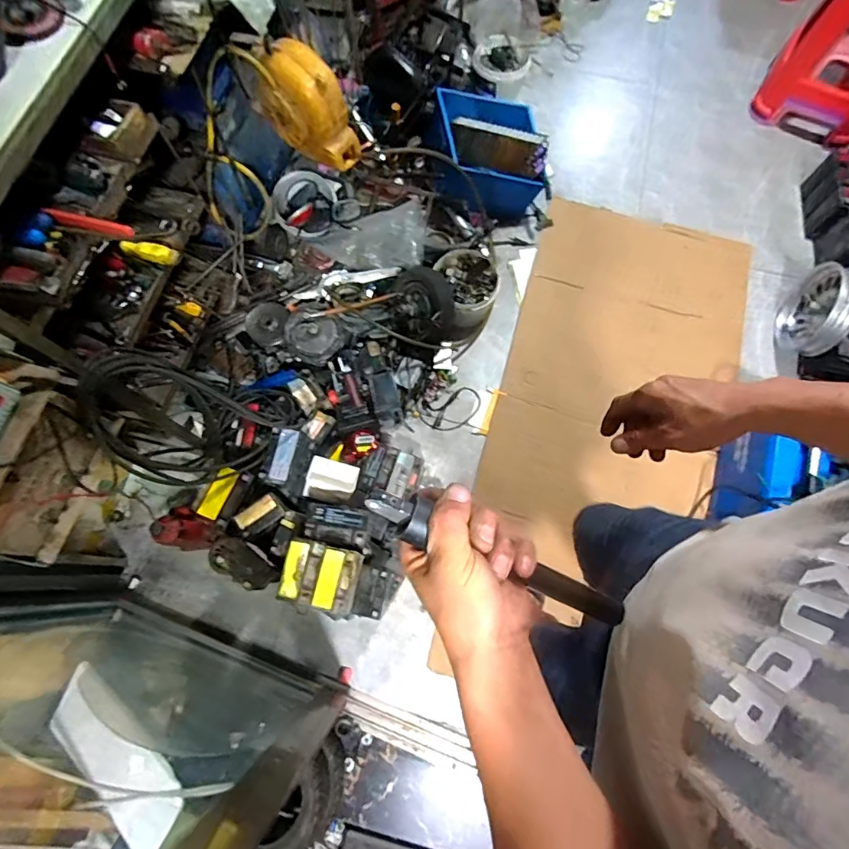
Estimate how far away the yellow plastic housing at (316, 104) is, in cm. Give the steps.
Edges: (272, 42), (342, 172)
Actual size parallel to the image plane: about 37.7 cm
Size in pixels = sqrt((342 - 272)^2 + (172 - 42)^2) = 148 px
Focal length: about 480 px
Depth = focal length * actual size / size in pixels = 480 * 37.7 / 148 = 122.3 cm
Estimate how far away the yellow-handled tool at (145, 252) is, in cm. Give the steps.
Edges: (119, 242), (179, 260)
Actual size parallel to the image plane: about 12.9 cm
Size in pixels = sqrt((179 - 119)^2 + (260 - 242)^2) = 63 px
Depth = focal length * actual size / size in pixels = 480 * 12.9 / 63 = 98.3 cm
